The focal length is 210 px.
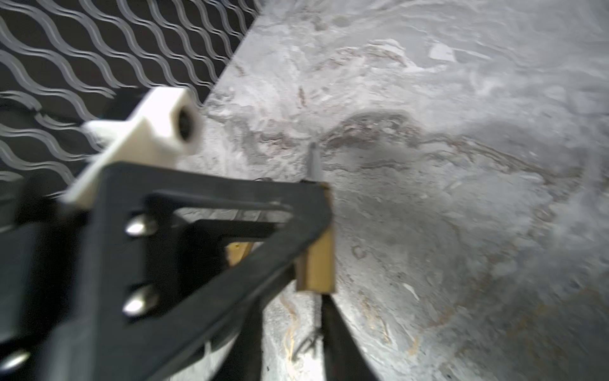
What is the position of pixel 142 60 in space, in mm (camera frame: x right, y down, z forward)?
(-329, -255, 465)

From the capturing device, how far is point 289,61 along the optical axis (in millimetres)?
401

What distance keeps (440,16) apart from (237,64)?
40.5 cm

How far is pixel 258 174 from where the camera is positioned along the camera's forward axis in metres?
0.323

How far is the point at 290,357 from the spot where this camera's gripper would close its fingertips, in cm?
15.0

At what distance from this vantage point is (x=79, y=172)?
0.435m

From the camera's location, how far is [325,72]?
0.336m

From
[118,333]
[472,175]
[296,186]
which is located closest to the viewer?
[118,333]

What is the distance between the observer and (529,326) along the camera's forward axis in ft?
0.454

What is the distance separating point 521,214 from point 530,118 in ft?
0.268

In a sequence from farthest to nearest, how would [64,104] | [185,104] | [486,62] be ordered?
[64,104], [486,62], [185,104]

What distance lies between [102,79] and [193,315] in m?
0.560

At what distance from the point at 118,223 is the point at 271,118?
319mm

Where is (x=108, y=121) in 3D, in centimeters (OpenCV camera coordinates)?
(-10.2, -3.3, 11.8)

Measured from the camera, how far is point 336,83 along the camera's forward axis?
0.314 metres

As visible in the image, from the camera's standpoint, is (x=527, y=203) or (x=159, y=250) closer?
(x=159, y=250)

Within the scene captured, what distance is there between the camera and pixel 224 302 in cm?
6.2

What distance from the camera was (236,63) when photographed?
1.685 feet

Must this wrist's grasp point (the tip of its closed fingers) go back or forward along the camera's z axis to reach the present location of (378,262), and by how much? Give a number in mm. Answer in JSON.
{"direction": "forward", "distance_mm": 102}

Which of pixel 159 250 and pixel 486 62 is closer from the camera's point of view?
pixel 159 250

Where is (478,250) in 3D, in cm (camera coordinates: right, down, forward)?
(14.4, 4.8, 16.4)

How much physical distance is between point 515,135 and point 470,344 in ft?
0.529

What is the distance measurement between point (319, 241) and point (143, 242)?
57 mm

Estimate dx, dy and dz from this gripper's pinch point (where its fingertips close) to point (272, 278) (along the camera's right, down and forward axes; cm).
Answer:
(-0.6, -2.2, -2.4)

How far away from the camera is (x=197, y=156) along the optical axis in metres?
0.435

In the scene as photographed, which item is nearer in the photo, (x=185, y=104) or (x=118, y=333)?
(x=118, y=333)

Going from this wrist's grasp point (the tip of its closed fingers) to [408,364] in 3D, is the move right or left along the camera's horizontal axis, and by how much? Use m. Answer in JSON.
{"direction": "right", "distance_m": 0.087}
